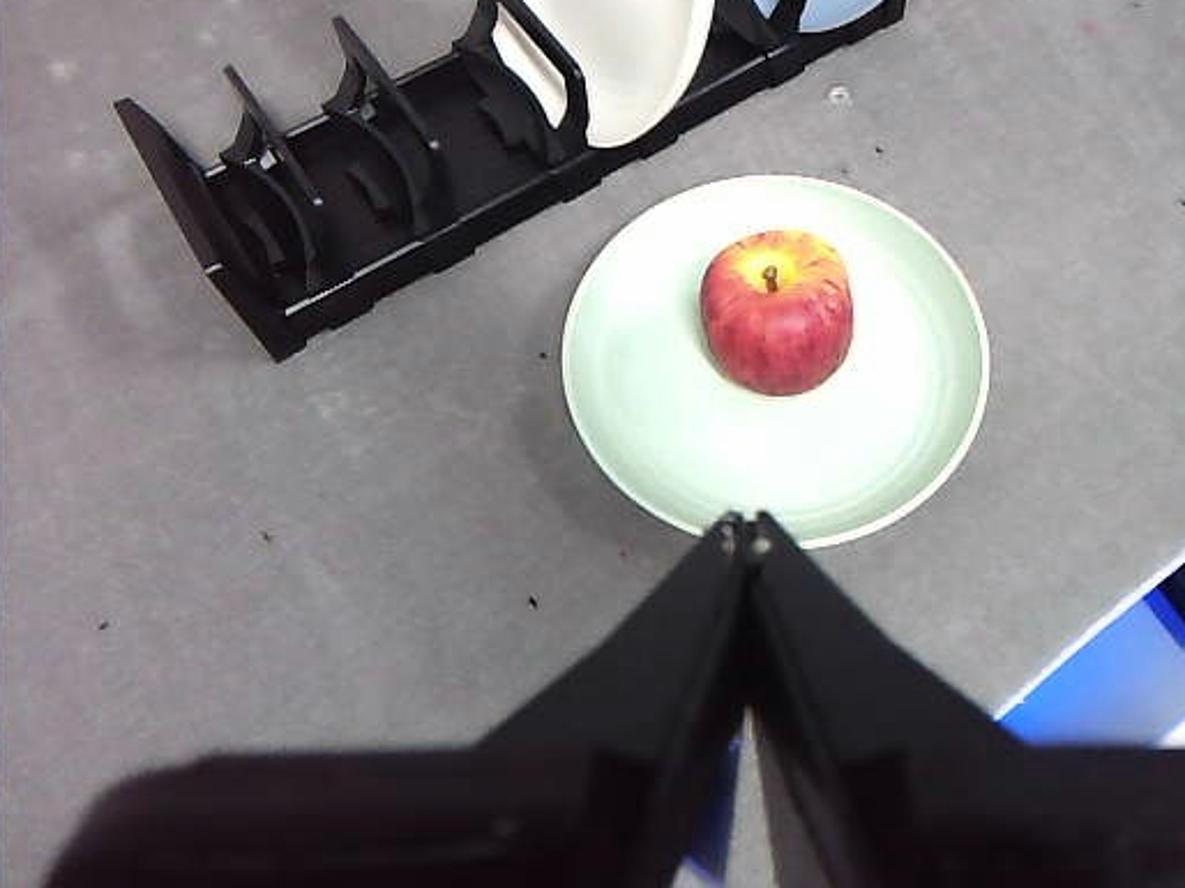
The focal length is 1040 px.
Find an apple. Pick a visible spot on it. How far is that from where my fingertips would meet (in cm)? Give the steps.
Where the fingertips would meet: pixel (753, 587), depth: about 12.3 cm
Apple: pixel (778, 294), depth: about 45.2 cm
Ahead = object depth - fingertip depth = 45.2 - 12.3 = 32.9 cm
Right of the fingertips: about 1.3 cm
Down from the fingertips: about -4.8 cm
Total distance = sqrt(ahead^2 + right^2 + down^2) = sqrt(32.9^2 + 1.3^2 + (-4.8)^2) = 33.3 cm
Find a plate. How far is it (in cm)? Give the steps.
Position in the image: (849, 455)
Opposite edges: (566, 332), (987, 384)
Size in the image = sqrt((987 - 566)^2 + (384 - 332)^2) = 424 px
Actual size: about 19.9 cm
Distance = focal length * actual size / size in the image = 1040 * 19.9 / 424 = 48.8 cm
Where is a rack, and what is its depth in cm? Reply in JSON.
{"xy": [321, 217], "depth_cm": 47.6}
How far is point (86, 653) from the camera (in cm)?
44.5
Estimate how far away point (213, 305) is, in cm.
52.9
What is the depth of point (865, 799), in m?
0.07
